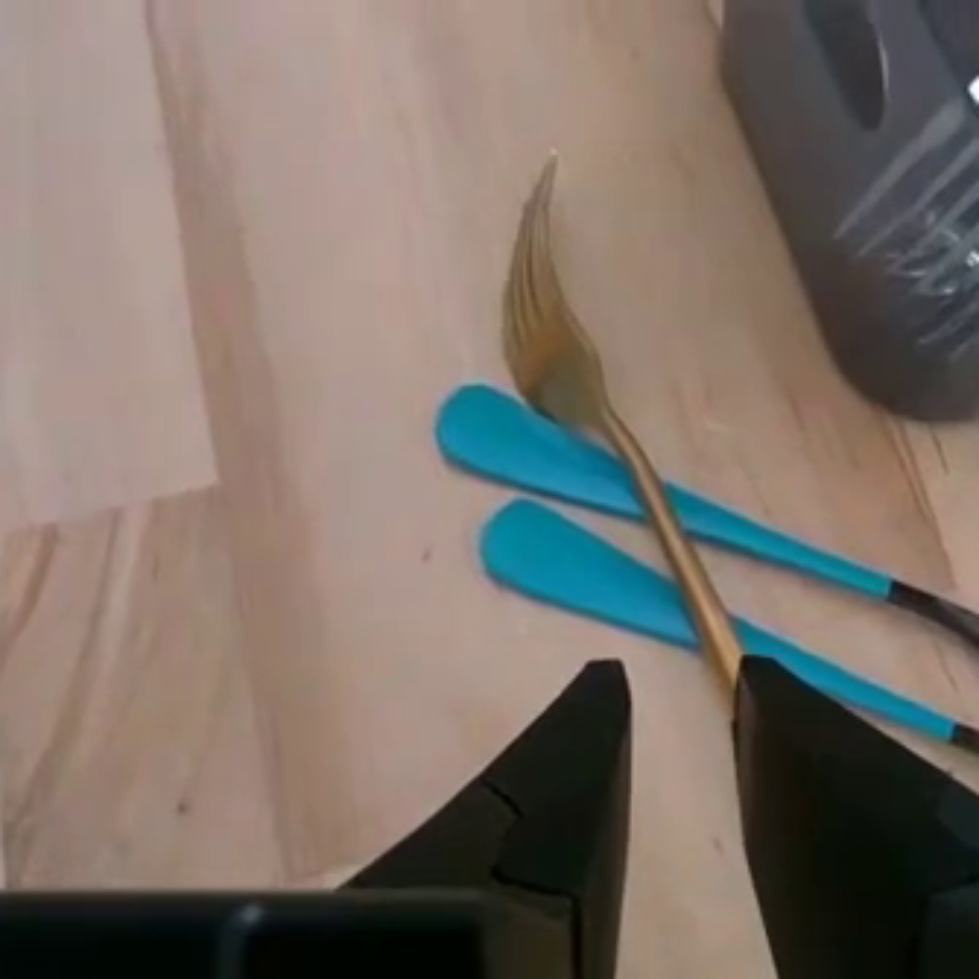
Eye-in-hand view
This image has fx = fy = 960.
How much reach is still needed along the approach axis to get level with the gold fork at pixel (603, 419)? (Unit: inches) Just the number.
4.0
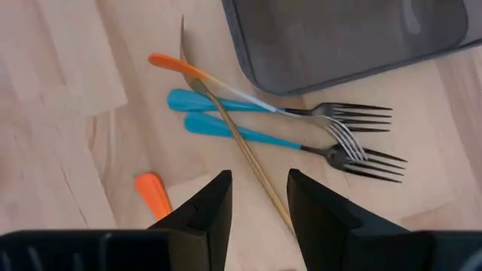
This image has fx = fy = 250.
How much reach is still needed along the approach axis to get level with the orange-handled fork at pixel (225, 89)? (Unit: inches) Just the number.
4.3
